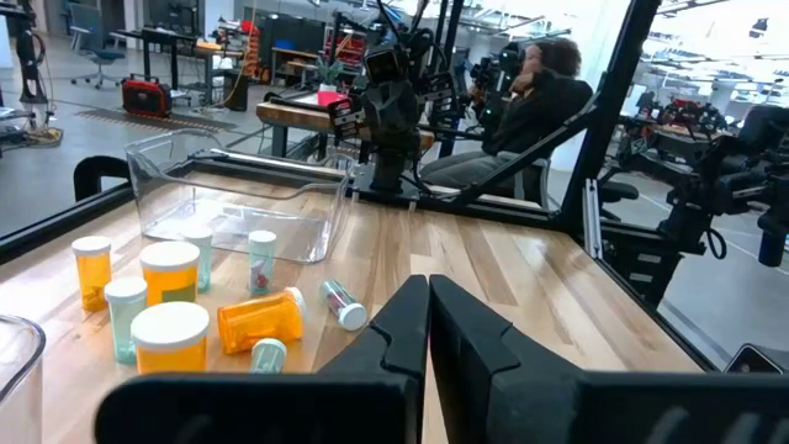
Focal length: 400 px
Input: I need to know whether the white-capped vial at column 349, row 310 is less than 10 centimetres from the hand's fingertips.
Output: No.
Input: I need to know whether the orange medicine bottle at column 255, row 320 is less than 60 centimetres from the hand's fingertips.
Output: Yes.
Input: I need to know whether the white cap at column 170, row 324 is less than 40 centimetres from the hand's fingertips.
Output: Yes.
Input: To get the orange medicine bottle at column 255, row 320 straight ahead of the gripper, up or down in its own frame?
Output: Down.
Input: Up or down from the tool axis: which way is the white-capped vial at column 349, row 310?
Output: Down.
